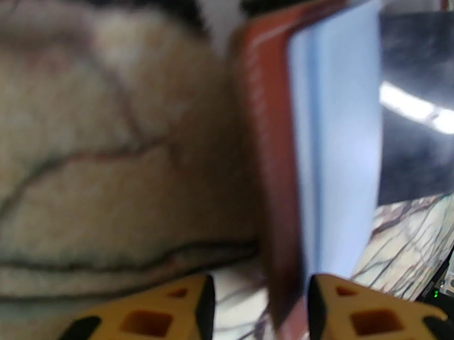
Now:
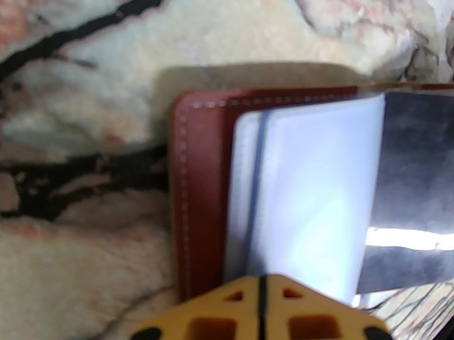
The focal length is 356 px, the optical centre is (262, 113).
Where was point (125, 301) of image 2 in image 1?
[26, 165]
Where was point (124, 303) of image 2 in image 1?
[25, 169]
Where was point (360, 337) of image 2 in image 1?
on the gripper
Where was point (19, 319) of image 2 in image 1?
out of view
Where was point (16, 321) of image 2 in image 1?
out of view
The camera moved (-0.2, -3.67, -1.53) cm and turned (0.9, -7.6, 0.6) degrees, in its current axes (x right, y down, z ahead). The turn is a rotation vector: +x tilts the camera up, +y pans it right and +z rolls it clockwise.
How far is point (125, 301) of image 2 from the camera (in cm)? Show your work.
Same point in image 1: (26, 165)
Lens distortion: too large to triangulate
Depth by eye ≈ 7.5 cm
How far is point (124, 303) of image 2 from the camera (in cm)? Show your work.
Same point in image 1: (25, 169)
Lens distortion: too large to triangulate
Depth by eye ≈ 7.5 cm
